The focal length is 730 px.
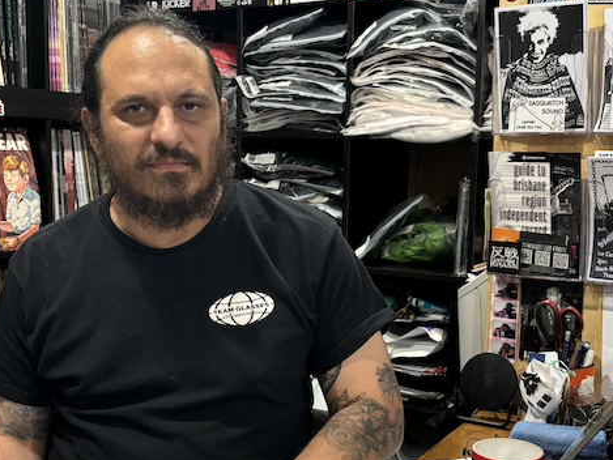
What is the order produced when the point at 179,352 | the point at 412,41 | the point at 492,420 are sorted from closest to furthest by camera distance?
the point at 179,352, the point at 492,420, the point at 412,41

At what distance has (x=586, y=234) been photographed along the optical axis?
4.93 feet

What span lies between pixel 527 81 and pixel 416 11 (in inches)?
29.1

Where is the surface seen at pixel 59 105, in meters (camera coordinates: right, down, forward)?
(-0.81, -0.41, 2.44)

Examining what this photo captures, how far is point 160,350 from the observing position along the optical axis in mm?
1335

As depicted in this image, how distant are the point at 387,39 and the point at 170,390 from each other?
1.35m

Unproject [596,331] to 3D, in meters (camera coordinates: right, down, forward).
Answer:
(0.60, 0.21, 1.51)

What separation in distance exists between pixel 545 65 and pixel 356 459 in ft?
2.88

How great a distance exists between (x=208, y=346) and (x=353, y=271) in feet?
1.07

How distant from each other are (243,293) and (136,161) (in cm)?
32

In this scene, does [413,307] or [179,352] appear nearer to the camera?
[179,352]

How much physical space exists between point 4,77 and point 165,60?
1239 millimetres

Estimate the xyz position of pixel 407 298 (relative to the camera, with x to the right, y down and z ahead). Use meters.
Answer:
(0.32, 0.22, 2.34)

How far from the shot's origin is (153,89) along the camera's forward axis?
1380mm

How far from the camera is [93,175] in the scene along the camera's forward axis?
2.65 meters

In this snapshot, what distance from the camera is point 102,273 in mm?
1410

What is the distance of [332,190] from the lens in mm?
2408

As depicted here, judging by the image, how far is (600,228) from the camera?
149 centimetres

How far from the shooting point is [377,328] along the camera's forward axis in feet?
4.71

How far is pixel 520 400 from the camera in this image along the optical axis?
1.61m

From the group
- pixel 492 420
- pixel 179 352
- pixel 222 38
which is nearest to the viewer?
pixel 179 352

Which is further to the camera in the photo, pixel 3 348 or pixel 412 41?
pixel 412 41

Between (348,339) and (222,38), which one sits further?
(222,38)
